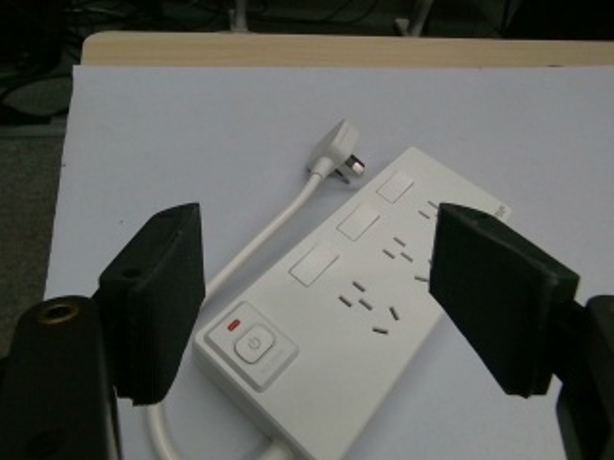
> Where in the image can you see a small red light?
(235, 324)
